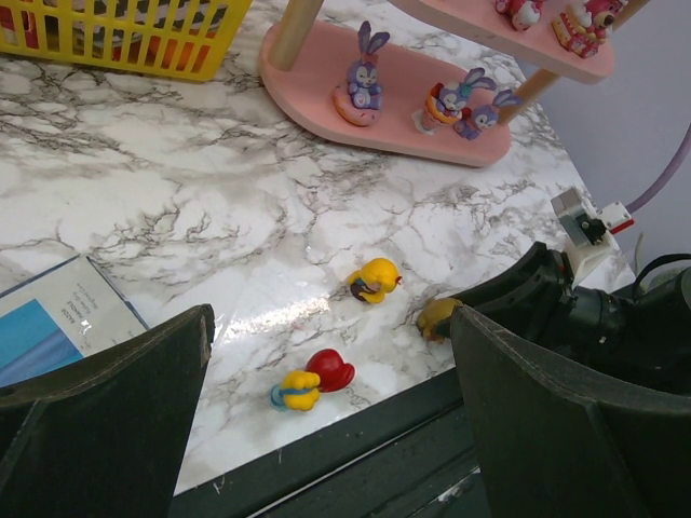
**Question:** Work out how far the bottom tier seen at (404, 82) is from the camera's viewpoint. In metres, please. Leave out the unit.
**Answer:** 0.571

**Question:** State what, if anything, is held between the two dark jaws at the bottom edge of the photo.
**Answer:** Nothing is held between the two dark jaws; they are open.

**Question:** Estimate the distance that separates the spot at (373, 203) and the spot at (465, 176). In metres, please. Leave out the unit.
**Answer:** 0.183

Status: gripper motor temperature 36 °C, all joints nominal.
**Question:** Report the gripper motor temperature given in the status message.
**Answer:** The gripper motor temperature is 36 °C.

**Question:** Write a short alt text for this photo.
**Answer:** A robot's view of a marble-patterned tabletop with small toys, a yellow basket, and a pink shelf of figurines.

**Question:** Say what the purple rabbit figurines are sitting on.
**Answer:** The purple rabbit figurines are on the bottom level of the pink shelf.

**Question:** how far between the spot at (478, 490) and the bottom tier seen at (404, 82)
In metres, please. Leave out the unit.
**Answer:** 0.498

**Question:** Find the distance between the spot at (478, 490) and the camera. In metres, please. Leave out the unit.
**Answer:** 0.412

